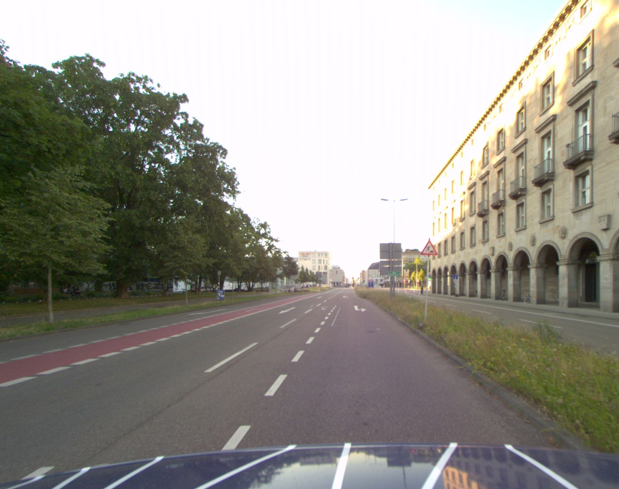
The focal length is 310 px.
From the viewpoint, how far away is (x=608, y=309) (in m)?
15.5

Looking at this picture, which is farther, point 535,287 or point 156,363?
point 535,287

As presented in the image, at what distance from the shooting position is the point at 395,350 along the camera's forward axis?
7303mm

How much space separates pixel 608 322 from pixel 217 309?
24.3m

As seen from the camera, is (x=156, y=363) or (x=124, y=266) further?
(x=124, y=266)

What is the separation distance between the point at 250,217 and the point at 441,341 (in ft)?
184

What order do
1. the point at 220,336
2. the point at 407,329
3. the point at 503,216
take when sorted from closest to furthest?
1. the point at 407,329
2. the point at 220,336
3. the point at 503,216

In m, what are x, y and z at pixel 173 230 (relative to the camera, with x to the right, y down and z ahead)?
(-10.08, -0.85, 25.66)

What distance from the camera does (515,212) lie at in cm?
2669

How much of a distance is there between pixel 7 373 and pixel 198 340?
4247 millimetres

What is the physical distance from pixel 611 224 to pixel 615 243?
3.68 feet

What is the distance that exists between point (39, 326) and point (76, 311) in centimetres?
668

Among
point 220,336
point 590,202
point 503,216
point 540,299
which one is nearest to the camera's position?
point 220,336

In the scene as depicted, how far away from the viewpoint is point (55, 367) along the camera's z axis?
7.38 m

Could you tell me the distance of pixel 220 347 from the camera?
884 cm

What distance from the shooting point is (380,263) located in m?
27.5

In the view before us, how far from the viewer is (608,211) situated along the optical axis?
16.3 meters

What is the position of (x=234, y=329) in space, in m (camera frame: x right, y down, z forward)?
(-2.92, 3.42, 12.55)

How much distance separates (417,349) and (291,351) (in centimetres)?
320

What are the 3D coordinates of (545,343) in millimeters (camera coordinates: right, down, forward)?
(5518, 2268, 6431)

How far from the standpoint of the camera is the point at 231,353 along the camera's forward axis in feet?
26.2

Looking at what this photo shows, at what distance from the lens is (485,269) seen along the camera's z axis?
3328 cm

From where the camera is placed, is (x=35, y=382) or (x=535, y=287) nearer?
(x=35, y=382)
